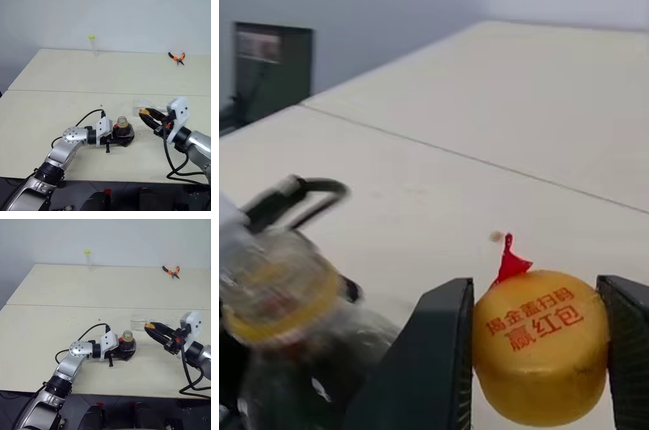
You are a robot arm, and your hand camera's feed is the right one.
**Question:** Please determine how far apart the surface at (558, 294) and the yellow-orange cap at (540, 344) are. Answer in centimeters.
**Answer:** 1.2 cm

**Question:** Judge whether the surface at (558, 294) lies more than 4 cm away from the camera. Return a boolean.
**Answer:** True

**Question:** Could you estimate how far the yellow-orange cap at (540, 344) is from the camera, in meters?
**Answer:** 0.084 m

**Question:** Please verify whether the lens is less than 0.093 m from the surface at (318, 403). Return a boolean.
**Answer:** False

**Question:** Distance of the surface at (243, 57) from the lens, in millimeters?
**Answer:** 1167 mm

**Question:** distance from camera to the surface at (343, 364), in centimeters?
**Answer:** 14.3 cm

